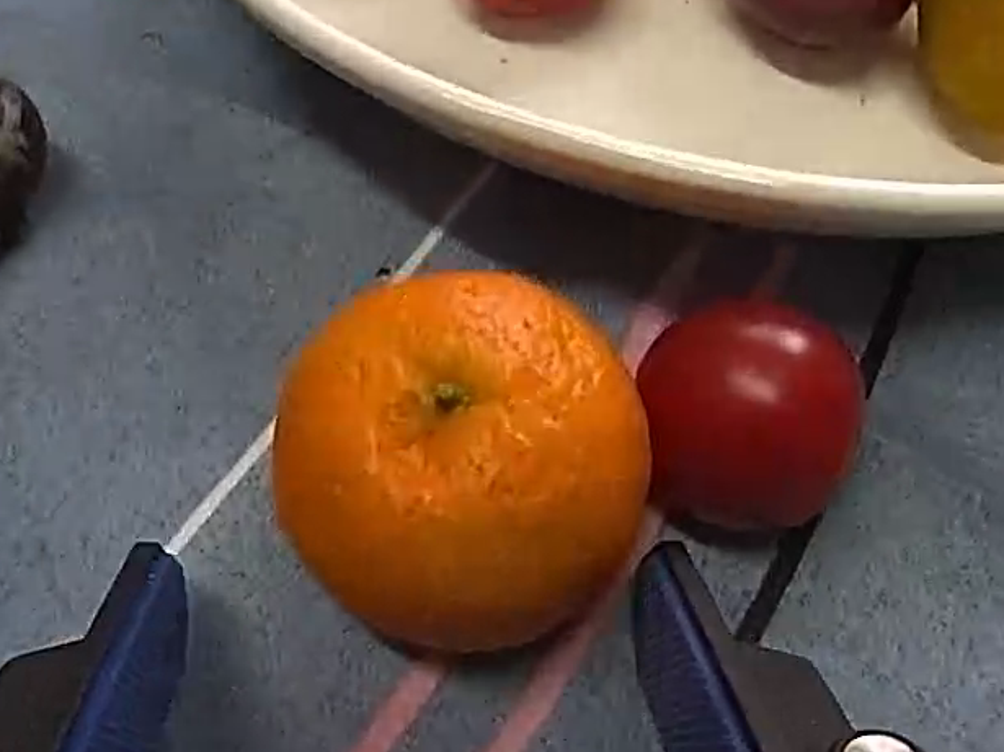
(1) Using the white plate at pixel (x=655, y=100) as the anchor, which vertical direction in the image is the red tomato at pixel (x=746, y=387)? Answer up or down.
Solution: Down
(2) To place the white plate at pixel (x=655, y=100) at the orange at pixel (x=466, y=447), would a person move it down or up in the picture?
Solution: Down
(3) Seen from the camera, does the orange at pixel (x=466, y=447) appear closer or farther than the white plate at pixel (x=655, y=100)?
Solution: Closer
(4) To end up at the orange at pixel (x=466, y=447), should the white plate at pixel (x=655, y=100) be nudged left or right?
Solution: Left
